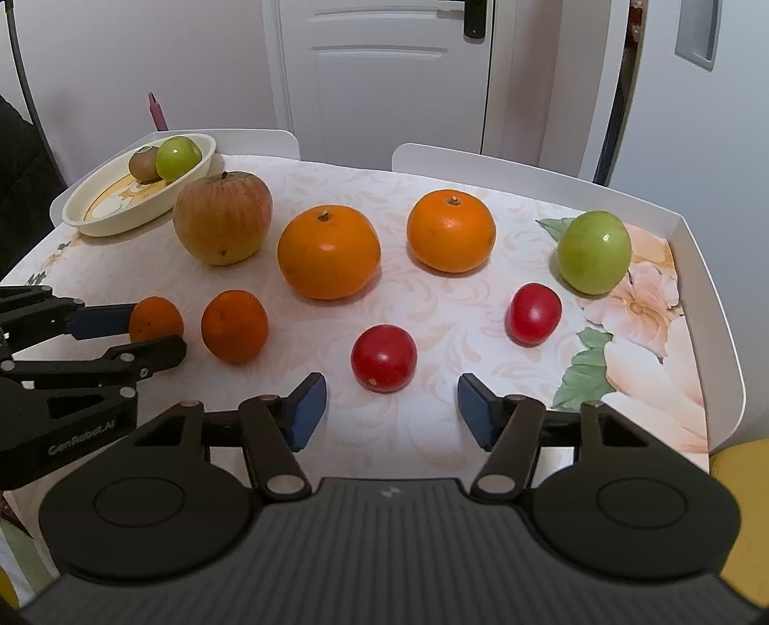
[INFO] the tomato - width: 1.2 inches.
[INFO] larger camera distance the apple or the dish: The dish.
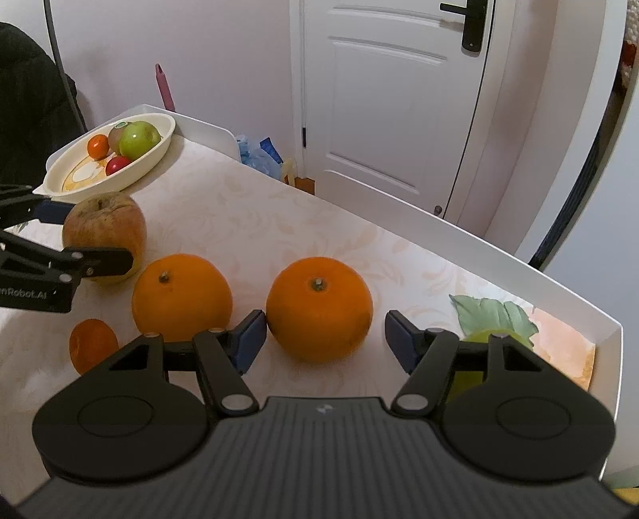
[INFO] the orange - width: 2.1 inches.
